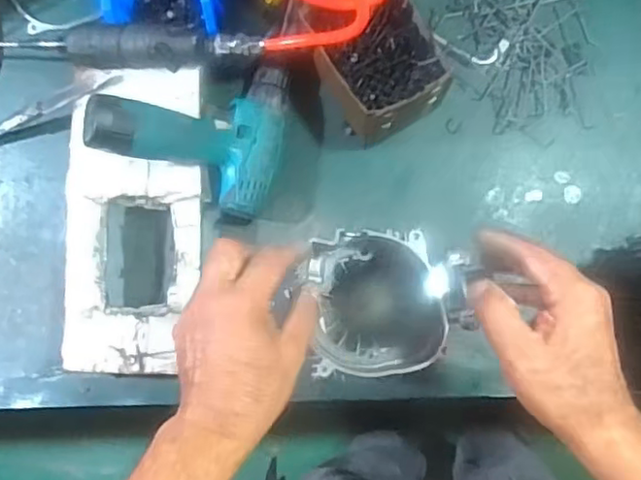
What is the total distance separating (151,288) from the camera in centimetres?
72.5

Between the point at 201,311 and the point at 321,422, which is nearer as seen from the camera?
the point at 201,311

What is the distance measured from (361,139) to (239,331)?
1.184 feet

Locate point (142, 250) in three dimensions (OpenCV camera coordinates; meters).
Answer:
(-0.204, 0.012, 0.718)

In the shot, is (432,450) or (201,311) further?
(432,450)

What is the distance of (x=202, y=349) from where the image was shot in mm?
407

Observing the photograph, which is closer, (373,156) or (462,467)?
(373,156)

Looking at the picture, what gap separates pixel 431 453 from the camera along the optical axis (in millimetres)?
1345

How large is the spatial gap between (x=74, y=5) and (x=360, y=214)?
41.8 centimetres

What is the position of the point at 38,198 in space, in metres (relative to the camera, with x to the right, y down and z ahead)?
(-0.328, -0.048, 0.729)

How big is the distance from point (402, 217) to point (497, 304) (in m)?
0.30

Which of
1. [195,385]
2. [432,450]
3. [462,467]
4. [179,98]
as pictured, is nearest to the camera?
[195,385]

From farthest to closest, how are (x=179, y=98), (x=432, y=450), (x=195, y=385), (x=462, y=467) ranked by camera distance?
(x=432, y=450)
(x=462, y=467)
(x=179, y=98)
(x=195, y=385)

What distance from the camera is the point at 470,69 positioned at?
0.68m

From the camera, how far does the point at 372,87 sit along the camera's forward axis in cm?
62.0

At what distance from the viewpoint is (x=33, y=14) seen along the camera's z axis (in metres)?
0.75

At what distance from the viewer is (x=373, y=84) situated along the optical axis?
0.62m

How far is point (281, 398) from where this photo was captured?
15.90 inches

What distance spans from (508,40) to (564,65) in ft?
0.22

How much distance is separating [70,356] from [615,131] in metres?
0.63

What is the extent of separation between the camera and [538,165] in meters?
0.69

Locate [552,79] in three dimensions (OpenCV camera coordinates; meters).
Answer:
(0.251, -0.174, 0.687)

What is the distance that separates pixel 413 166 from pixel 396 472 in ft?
1.93
